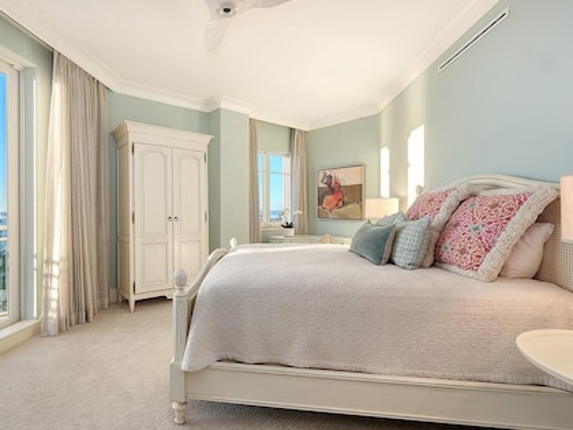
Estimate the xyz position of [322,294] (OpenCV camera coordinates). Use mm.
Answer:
(151, 375, 1597)

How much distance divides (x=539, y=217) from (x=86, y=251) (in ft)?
11.3

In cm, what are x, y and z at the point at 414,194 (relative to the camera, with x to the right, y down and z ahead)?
(130, -22, 377)

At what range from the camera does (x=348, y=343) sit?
158 centimetres

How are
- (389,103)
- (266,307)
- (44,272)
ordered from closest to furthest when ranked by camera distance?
(266,307) < (44,272) < (389,103)

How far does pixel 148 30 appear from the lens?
2572mm

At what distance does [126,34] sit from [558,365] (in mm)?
3321

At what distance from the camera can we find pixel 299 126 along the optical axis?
5374 millimetres

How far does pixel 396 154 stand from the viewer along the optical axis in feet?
13.8

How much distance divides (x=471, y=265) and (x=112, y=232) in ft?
11.1

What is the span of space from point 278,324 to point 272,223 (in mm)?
3689

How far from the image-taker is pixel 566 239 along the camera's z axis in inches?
51.7

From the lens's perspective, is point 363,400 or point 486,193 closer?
point 363,400

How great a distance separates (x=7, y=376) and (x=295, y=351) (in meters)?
1.90

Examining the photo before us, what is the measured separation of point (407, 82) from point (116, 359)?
12.6 feet

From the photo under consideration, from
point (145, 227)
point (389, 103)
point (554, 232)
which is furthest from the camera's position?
point (389, 103)

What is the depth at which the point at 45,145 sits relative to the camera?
2.68 meters

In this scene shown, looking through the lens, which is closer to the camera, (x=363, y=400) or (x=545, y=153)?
(x=363, y=400)

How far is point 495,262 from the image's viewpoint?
1.77 m

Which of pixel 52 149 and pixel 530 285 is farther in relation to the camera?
pixel 52 149

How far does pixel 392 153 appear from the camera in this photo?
4317 mm

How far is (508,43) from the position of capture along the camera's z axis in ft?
7.83

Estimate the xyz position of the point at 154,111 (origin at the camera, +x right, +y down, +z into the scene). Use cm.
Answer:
(-168, -131, 390)
